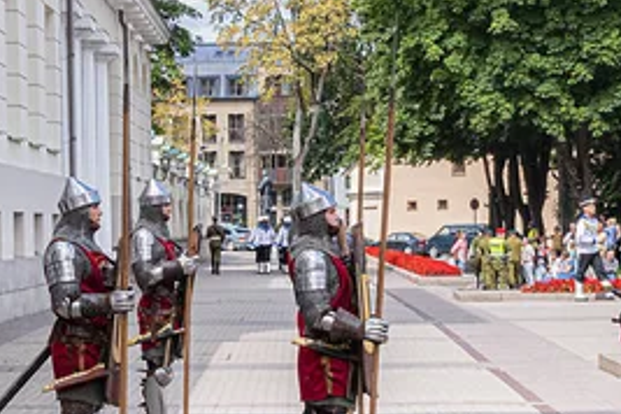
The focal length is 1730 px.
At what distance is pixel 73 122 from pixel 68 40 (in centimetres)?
210

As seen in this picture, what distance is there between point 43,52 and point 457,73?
14532 mm

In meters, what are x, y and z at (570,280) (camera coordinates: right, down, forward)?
(5.36, 1.51, 35.56)

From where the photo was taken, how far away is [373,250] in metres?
61.9

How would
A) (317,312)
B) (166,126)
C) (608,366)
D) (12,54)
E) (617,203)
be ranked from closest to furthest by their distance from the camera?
(317,312) → (608,366) → (12,54) → (617,203) → (166,126)

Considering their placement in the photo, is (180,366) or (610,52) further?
(610,52)

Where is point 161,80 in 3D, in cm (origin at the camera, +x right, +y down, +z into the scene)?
(-517, -440, 6055)

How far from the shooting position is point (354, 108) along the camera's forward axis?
194ft

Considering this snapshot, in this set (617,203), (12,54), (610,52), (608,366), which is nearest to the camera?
(608,366)

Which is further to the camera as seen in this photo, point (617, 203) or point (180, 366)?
point (617, 203)

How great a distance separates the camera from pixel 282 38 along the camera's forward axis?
59.2m

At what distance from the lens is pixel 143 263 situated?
40.0 ft

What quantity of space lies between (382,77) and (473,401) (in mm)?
31861

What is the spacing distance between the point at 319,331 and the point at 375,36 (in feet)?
128

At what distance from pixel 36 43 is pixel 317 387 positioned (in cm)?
2339

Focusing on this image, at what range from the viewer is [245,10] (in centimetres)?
5950

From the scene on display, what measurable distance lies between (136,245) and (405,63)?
3305 cm

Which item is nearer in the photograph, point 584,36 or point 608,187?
point 584,36

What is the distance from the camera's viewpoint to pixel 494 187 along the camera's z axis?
55963 millimetres

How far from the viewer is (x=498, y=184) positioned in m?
54.4

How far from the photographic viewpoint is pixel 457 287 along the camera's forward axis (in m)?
39.4

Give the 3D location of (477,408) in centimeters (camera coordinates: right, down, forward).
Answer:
(143, 172, 1469)

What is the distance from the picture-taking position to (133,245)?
12.7 m
